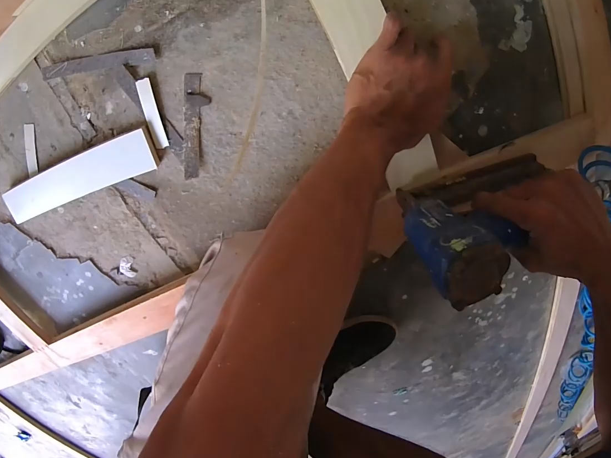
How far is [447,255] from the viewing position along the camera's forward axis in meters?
0.237

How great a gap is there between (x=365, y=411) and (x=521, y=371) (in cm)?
43.2

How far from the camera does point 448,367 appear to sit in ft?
2.112

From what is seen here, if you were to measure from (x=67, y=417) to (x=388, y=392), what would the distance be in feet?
2.820

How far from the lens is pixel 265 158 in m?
0.382

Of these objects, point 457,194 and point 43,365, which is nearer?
point 457,194

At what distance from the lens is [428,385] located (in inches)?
26.43

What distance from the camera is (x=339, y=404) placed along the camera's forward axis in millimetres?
676

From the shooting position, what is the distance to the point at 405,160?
1.156 ft

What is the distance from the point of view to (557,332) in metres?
0.608

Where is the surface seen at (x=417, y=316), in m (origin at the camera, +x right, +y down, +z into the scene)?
(0.189, 0.144, 0.545)

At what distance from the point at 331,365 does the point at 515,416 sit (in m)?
0.917

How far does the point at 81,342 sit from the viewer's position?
1.548ft

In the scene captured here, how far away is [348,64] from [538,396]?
42.62 inches

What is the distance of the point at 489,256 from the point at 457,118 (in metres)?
0.216

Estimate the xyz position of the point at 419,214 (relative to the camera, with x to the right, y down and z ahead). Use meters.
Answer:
(0.101, -0.014, 0.294)

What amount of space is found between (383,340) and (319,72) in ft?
1.320

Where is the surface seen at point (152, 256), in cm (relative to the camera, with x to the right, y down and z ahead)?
(-21.0, 3.7, 44.0)

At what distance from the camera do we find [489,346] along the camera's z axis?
62.1 centimetres
